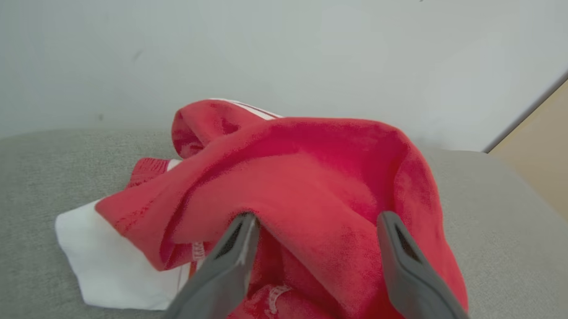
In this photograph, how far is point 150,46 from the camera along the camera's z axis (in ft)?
1.176

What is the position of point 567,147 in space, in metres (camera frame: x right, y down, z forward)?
(0.680, -0.037, 0.643)

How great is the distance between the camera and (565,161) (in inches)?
25.42

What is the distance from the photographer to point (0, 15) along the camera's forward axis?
0.301 meters

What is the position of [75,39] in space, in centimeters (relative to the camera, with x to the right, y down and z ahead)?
(-20.4, -11.6, 33.0)

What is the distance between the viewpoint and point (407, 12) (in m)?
0.421

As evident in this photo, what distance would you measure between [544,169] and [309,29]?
714 millimetres

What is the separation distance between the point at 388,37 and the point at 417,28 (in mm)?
47

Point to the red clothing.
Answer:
(310, 169)

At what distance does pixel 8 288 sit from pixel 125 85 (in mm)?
271

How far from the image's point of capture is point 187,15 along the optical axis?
0.345 m

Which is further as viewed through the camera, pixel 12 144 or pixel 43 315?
pixel 12 144

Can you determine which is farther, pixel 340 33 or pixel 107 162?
pixel 340 33

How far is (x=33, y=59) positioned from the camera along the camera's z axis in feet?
1.090

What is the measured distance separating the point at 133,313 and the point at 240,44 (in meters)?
0.317

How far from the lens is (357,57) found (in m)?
0.450

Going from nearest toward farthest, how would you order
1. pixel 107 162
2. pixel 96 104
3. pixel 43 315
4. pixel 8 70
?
1. pixel 43 315
2. pixel 107 162
3. pixel 8 70
4. pixel 96 104

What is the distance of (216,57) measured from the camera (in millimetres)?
390
